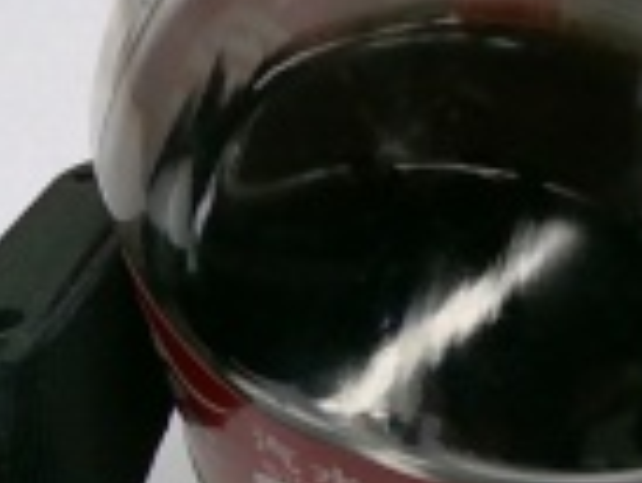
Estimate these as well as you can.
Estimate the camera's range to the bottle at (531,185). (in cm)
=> The depth is 6.6 cm.
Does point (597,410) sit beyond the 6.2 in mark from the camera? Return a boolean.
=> false
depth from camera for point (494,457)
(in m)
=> Estimated at 0.065 m.
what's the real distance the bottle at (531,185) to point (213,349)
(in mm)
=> Estimated: 25 mm.
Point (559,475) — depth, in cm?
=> It's 6.5 cm away.
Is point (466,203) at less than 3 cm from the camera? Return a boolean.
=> false
